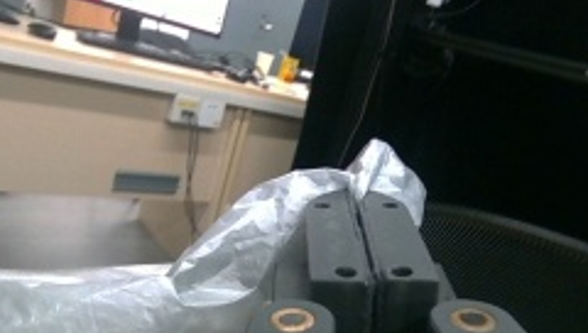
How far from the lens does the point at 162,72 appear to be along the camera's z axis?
159.8cm

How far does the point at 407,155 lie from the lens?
1.630m

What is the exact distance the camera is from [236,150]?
1.770 meters

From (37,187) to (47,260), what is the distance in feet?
1.311

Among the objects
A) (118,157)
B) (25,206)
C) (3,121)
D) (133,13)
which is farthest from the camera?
(25,206)

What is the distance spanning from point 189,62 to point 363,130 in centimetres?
63.8

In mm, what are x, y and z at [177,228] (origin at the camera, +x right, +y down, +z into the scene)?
(-430, 232, 1961)

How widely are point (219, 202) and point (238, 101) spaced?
13.75 inches

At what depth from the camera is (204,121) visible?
167.4 centimetres

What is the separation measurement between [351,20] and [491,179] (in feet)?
1.892

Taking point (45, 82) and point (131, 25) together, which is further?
point (131, 25)

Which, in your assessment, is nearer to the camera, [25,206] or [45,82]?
[45,82]

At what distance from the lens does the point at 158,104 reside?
158.1 centimetres

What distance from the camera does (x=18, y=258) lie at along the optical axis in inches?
68.27

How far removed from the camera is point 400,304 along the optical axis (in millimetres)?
81

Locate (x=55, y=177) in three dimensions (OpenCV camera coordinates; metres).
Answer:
(-0.674, 0.032, 1.504)

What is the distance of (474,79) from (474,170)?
0.807 ft

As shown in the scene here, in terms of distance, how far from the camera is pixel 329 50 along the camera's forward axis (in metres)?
1.509

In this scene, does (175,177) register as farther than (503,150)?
Yes

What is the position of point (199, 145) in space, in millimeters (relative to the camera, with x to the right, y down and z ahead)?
(-299, -64, 1705)

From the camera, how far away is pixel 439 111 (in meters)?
1.552

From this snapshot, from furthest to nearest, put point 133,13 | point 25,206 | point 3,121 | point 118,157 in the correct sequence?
point 25,206, point 133,13, point 118,157, point 3,121

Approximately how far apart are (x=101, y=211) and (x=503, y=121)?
1645 millimetres
